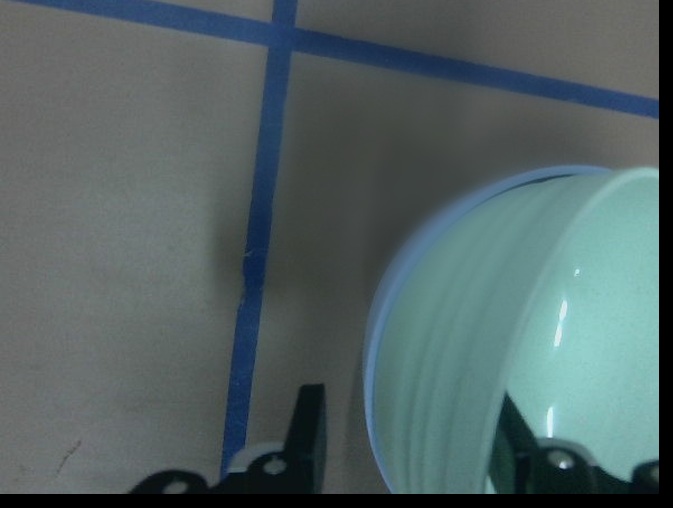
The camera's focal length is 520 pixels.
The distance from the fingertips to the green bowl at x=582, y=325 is 0.126 meters.
